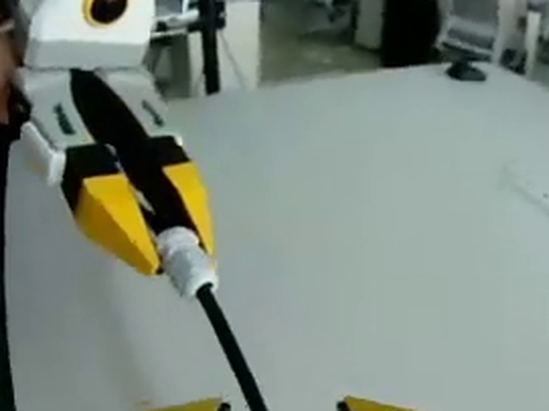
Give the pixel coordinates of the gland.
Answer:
(189, 268)

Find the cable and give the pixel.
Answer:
(260,409)

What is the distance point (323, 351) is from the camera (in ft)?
0.977

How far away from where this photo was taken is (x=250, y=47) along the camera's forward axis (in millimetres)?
2072

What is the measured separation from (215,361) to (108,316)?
0.318 ft

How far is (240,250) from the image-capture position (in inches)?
15.48

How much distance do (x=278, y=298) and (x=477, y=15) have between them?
2.718m

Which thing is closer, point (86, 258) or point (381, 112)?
point (86, 258)

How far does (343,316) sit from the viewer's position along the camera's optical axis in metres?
0.326

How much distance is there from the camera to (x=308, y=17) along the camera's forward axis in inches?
186.55

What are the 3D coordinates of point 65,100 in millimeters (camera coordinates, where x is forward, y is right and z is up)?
(209, -113, 57)

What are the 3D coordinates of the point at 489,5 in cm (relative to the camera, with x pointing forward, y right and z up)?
(225.8, 136.2, 125.2)

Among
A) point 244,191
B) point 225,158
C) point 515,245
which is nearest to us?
point 515,245

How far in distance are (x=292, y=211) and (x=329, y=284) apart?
0.112 meters

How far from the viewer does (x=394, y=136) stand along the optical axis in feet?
2.006

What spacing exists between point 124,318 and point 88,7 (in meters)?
0.230

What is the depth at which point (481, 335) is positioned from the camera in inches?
11.97

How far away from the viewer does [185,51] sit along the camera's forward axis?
79.29 inches

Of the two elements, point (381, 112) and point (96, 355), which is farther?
point (381, 112)
